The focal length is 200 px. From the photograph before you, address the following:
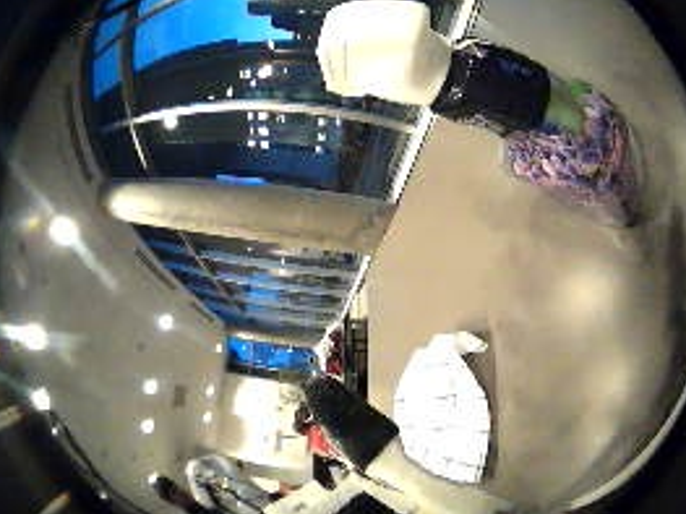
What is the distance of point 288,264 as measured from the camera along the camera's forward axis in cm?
362.4

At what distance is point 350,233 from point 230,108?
1.662 m

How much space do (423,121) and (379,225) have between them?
990 millimetres

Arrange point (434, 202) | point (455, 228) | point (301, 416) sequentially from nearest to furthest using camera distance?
point (455, 228), point (434, 202), point (301, 416)

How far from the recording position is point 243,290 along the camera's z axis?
473.7cm

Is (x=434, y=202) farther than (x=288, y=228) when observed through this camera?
No

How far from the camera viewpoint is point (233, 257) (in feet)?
11.583

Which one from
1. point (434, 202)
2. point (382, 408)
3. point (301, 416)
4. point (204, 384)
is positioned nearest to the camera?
point (434, 202)

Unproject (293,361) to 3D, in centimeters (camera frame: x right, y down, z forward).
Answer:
(-178.3, 367.6, 647.4)

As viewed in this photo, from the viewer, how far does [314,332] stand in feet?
20.942

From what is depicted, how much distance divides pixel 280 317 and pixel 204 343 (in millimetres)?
2488

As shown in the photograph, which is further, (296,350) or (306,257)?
(296,350)

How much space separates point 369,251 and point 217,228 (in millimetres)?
1507

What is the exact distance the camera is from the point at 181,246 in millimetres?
3348

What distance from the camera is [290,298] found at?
4.910 metres

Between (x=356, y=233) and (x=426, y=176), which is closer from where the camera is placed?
(x=426, y=176)

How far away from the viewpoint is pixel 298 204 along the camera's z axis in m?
1.695

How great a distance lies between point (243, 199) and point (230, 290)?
3.940 m

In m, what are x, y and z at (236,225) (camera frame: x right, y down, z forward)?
(-1.009, -0.280, 1.727)

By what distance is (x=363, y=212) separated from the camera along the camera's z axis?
1.760m

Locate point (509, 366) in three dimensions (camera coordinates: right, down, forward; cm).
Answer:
(21.2, 14.9, 18.2)

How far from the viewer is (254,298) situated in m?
4.943

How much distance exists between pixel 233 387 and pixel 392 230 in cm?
746.8
